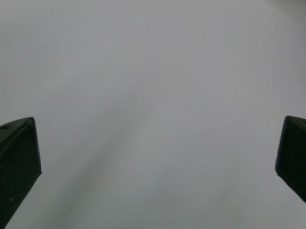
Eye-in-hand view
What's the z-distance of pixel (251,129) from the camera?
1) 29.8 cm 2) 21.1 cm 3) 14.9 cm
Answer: 2) 21.1 cm
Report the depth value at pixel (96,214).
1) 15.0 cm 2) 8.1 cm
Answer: 1) 15.0 cm
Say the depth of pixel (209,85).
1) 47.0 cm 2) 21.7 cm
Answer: 2) 21.7 cm
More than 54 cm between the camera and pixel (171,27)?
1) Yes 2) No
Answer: 2) No
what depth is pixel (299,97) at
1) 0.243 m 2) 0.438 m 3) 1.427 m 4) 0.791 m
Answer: 1) 0.243 m
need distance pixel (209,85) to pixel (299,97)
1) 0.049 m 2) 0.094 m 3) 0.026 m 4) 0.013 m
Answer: 2) 0.094 m
